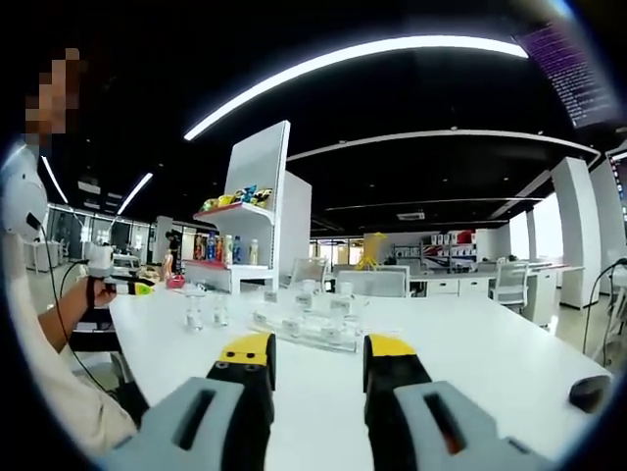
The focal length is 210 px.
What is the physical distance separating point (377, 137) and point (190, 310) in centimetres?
306.6

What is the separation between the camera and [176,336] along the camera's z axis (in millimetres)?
381

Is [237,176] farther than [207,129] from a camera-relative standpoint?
No

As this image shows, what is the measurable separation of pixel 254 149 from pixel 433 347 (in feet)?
6.083

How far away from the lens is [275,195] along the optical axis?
4.702ft

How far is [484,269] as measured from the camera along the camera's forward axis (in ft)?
10.882

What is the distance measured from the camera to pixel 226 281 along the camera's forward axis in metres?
1.089

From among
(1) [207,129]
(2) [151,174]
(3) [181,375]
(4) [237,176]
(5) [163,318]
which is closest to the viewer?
(3) [181,375]

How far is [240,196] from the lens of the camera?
1.238m

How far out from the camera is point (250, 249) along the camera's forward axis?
1361 millimetres

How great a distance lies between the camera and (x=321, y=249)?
5.580 metres

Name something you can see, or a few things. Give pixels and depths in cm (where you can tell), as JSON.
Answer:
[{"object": "rack", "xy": [313, 328], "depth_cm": 47.7}, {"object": "dark mouse", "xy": [587, 391]}, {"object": "shelf", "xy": [251, 235], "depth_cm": 145.4}]

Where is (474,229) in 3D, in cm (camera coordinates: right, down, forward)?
(444.0, -20.9, 477.1)

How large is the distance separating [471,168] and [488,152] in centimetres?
59.2

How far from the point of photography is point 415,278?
2.451 metres

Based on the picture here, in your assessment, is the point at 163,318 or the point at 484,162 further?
the point at 484,162

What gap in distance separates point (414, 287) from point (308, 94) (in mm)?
2843

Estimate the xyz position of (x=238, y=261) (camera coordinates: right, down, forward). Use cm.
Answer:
(-61.4, 18.7, 144.1)
